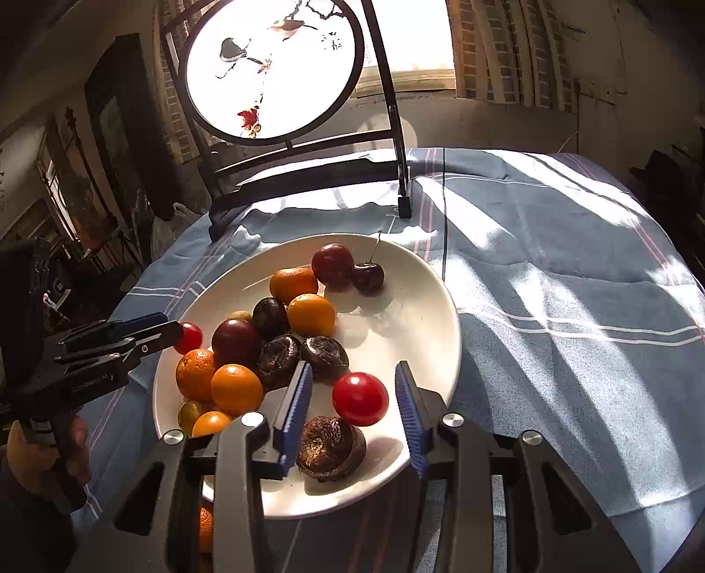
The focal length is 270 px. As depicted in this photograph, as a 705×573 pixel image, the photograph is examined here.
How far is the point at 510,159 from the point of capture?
17.36 inches

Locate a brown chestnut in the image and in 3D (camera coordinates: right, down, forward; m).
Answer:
(331,448), at (-0.012, 0.079, 0.130)

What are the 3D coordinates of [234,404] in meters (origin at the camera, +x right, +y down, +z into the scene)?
(-0.081, 0.070, 0.161)

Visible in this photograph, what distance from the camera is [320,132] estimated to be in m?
0.97

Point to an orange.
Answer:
[205, 527]

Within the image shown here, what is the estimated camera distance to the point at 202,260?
15.34 inches

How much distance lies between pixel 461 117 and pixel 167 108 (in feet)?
3.94

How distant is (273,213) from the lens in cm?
44.3

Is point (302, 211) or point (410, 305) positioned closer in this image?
point (410, 305)

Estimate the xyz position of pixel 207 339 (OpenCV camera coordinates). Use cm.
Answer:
(-14.9, 3.9, 24.5)

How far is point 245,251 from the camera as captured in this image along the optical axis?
36.3 centimetres

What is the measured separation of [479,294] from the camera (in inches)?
8.57

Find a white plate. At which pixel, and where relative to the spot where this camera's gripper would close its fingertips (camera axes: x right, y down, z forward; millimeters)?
[423, 309], offset (51, -30, 71)

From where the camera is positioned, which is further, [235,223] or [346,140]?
[235,223]

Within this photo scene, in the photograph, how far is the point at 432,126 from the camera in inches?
33.49

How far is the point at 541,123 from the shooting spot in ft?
2.12

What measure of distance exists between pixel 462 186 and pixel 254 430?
43.4cm

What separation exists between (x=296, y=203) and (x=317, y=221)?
3.53 inches

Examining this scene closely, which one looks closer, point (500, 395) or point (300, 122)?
point (500, 395)

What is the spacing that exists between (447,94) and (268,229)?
2.839 ft
